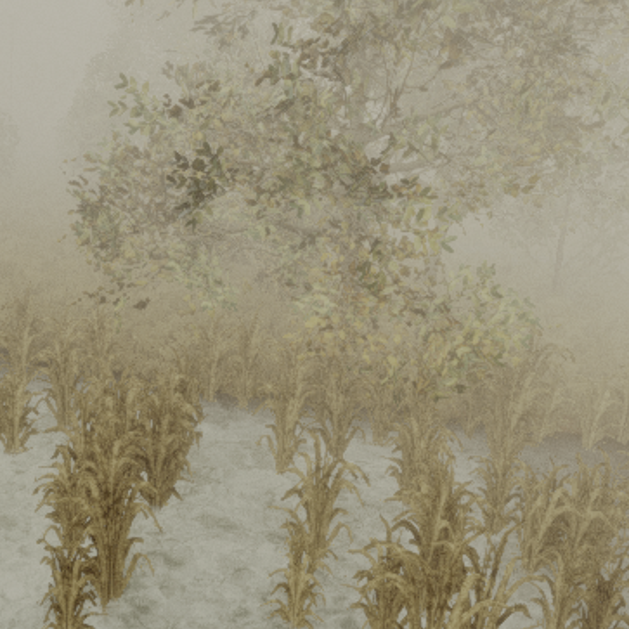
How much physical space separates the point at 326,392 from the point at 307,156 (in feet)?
12.4

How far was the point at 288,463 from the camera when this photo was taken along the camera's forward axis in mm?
8644

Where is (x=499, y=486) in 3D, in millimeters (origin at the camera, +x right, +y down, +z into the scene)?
(2270, 2084, 7827)

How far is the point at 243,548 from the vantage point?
7345 millimetres

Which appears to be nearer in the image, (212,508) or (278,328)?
(212,508)

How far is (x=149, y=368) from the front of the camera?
10475 mm

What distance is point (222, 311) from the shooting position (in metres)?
12.9

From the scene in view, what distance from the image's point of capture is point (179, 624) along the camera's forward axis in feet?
20.5

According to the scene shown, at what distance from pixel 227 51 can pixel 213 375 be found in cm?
679

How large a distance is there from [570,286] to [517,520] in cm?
1191

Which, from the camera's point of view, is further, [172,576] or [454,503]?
[172,576]

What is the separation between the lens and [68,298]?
12677 mm

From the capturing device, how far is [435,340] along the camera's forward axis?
26.0 feet

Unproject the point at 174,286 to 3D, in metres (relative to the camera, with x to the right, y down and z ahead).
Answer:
(-3.69, -0.76, 14.06)

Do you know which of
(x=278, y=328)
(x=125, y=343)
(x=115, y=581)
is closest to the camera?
(x=115, y=581)

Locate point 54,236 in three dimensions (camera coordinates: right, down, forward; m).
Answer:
(-8.93, -2.67, 17.81)

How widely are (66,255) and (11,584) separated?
40.2 ft

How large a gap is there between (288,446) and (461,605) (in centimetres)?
374

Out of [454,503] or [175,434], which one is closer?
[454,503]

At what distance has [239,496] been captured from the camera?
8202 mm

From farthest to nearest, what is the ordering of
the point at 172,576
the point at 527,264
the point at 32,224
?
the point at 527,264 → the point at 32,224 → the point at 172,576

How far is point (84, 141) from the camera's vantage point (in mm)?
23932

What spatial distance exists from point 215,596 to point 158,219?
613cm
